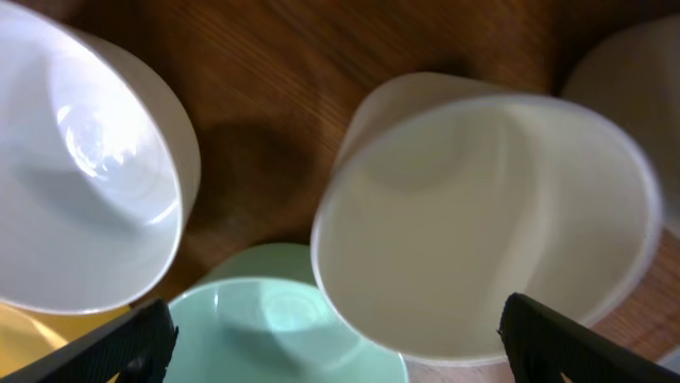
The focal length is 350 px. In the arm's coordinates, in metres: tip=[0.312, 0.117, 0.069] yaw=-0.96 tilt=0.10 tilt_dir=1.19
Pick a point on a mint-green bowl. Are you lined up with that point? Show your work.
Mint-green bowl: at (266, 334)
Where the gripper would land: (348, 201)
Gap right in the picture ≈ -0.048 m
Gap up in the picture ≈ -0.087 m
Picture right, in the arm's axes = (cos(yaw), sin(yaw)) = (cos(-0.96), sin(-0.96)) = (0.574, -0.819)
Picture up, in the arm's axes = (-sin(yaw), cos(yaw)) = (0.819, 0.574)
Move = gap right × picture right + gap up × picture up = -0.048 × (0.574, -0.819) + (-0.087) × (0.819, 0.574) = (-0.099, -0.011) m
New position = tip + move = (0.312, 0.117) + (-0.099, -0.011) = (0.213, 0.106) m
Distance to move = √((-0.099)² + (-0.011)²) = 0.100 m
Lined up (within 0.02 m)? 0.100 ≥ 0.02, so no
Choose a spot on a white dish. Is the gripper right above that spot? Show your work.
White dish: at (100, 163)
Where the gripper would land: (348, 201)
Gap right in the picture ≈ -0.122 m
Gap up in the picture ≈ 0.017 m
Picture right, in the arm's axes = (cos(yaw), sin(yaw)) = (cos(-0.96), sin(-0.96)) = (0.574, -0.819)
Picture up, in the arm's axes = (-sin(yaw), cos(yaw)) = (0.819, 0.574)
Move = gap right × picture right + gap up × picture up = -0.122 × (0.574, -0.819) + 0.017 × (0.819, 0.574) = (-0.056, 0.110) m
New position = tip + move = (0.312, 0.117) + (-0.056, 0.110) = (0.256, 0.227) m
Distance to move = √((-0.056)² + 0.110²) = 0.123 m
Lined up (within 0.02 m)? 0.123 ≥ 0.02, so no
